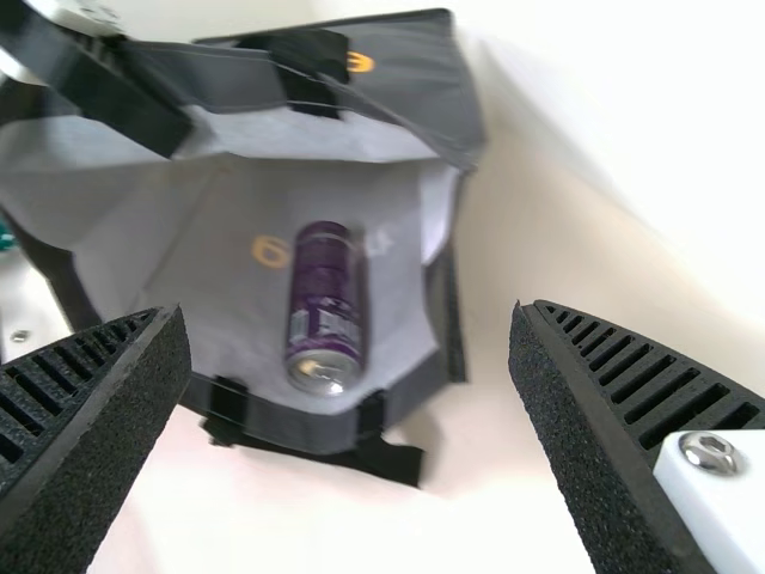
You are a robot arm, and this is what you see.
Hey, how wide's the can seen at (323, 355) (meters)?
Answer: Roughly 0.055 m
